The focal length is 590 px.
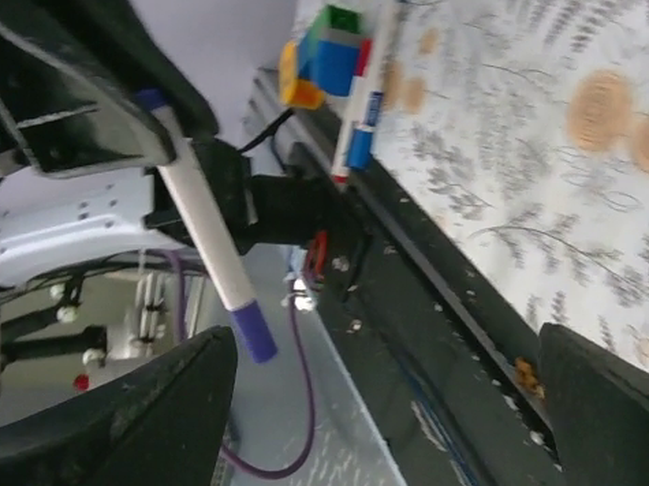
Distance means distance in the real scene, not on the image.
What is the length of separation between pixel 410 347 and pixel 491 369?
8.4 centimetres

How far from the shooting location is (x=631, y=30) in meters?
0.264

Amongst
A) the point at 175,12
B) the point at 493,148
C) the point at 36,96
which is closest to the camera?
the point at 36,96

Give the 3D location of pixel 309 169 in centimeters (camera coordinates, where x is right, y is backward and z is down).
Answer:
(-1.3, -58.4, -7.1)

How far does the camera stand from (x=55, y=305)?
1.418m

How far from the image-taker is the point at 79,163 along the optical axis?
0.246 m

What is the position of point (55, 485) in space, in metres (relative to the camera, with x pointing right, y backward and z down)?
(-0.031, -0.071, 0.028)

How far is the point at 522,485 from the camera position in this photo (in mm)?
307

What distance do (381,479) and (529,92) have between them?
0.295m

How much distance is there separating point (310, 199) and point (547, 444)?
1.022 ft

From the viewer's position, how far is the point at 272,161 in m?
0.688

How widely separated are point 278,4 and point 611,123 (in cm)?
56.5

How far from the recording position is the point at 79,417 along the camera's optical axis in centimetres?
9.0

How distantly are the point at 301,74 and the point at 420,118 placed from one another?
17.9 cm

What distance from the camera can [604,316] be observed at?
26.6 cm

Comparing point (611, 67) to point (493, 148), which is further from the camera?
point (493, 148)

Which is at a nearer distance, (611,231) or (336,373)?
(611,231)

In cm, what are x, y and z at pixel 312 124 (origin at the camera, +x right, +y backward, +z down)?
(-1.1, -61.6, -12.1)

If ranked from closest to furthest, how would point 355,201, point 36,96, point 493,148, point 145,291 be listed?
point 36,96, point 493,148, point 355,201, point 145,291

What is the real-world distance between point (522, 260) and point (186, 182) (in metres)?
0.189

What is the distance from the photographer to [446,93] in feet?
1.309

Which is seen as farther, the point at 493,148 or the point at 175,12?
the point at 175,12

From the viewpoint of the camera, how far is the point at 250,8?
0.740m
